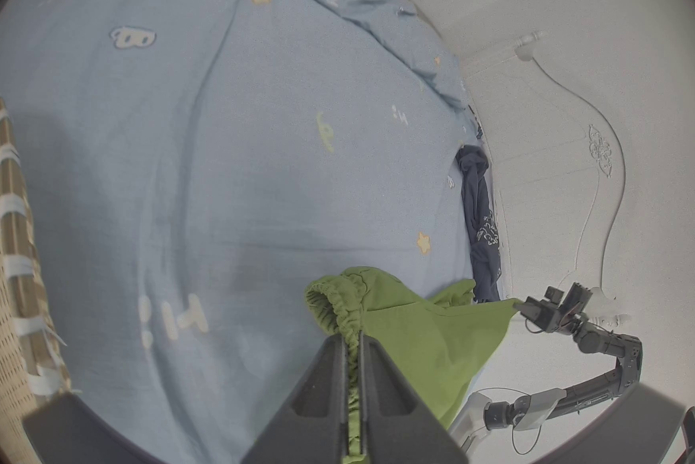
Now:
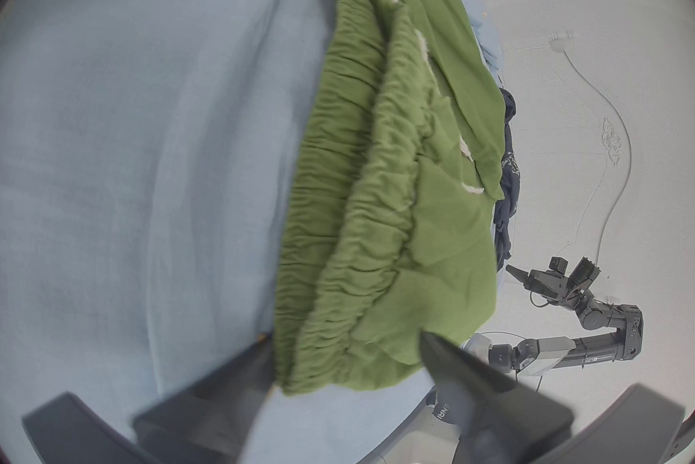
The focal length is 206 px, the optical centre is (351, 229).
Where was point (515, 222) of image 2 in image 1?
[511, 261]
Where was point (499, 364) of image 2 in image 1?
[494, 424]
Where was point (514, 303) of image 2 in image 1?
[522, 340]
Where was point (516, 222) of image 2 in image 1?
[512, 264]
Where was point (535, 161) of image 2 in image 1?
[522, 193]
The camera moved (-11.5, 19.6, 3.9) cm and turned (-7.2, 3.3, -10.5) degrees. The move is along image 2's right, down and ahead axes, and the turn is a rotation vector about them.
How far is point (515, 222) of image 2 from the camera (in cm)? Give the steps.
Match in image 1: (511, 261)
Lens distortion: too large to triangulate
Depth by eye ≈ 80.2 cm
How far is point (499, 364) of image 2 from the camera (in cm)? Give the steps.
Match in image 1: (494, 424)
Lens distortion: too large to triangulate
Depth by eye ≈ 41.0 cm
